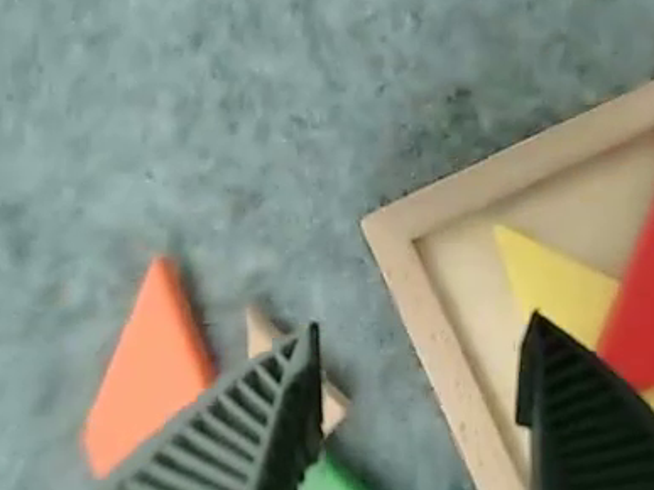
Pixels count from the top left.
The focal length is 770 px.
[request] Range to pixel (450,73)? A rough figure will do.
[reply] 17 centimeters.
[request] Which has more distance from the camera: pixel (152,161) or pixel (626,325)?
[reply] Pixel (152,161).
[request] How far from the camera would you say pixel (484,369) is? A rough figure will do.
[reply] 17 centimeters.
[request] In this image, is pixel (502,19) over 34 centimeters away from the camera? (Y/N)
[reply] N.
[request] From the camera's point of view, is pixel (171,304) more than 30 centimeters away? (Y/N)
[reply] N.
